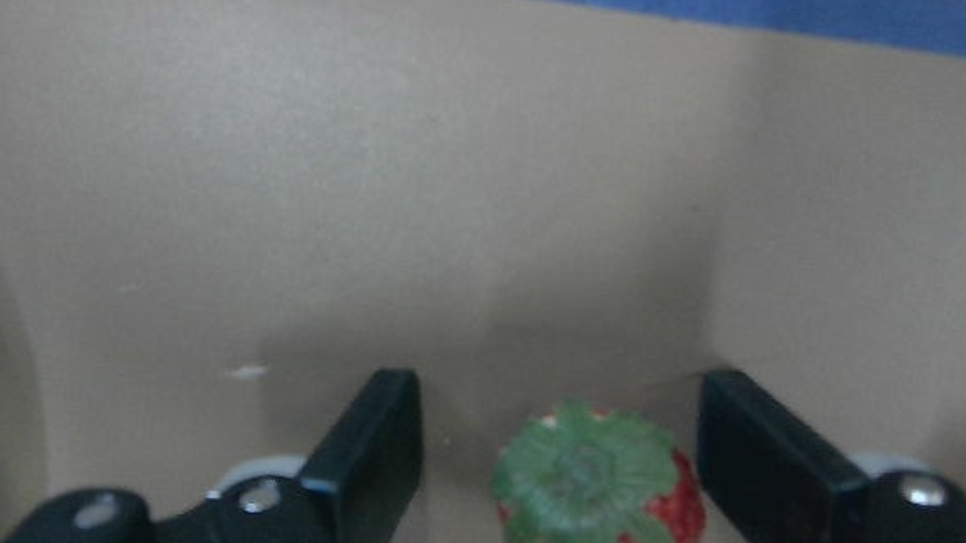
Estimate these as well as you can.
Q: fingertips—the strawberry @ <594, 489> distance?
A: Around 1.5 in
